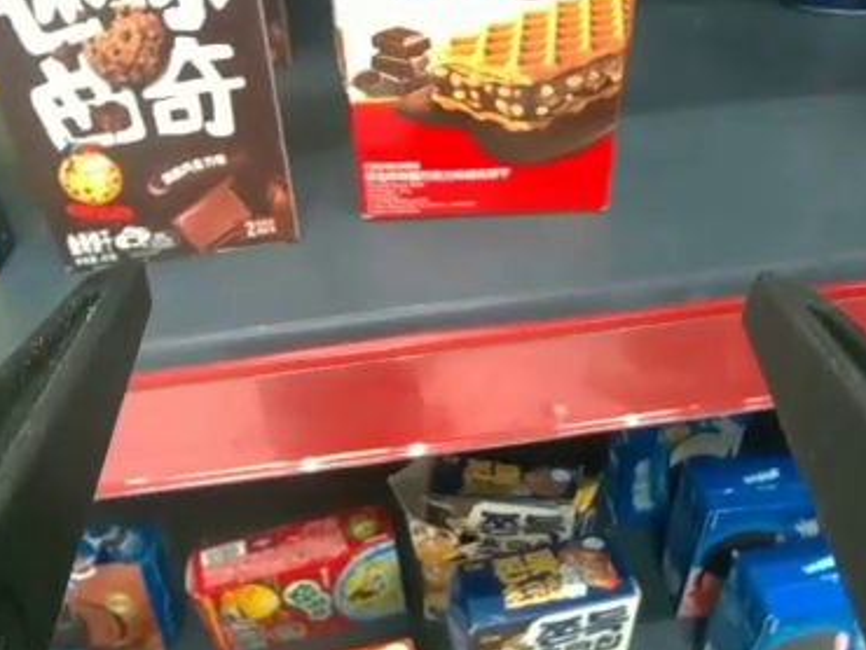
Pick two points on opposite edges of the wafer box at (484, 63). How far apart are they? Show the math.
True size ≈ 9.8 cm
Opposite edges: (340, 63), (626, 63)
Size in pixels = 626 - 340 = 286 px
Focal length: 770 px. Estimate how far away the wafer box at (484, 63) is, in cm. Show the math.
Distance = focal length * true size / size in pixels = 770 * 9.8 / 286 = 26.4 cm
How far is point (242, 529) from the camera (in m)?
0.610
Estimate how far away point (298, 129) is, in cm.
37.6
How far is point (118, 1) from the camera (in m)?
0.232
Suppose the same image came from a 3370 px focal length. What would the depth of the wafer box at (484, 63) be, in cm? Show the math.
Distance = focal length * true size / size in pixels = 3370 * 9.8 / 286 = 115.5 cm
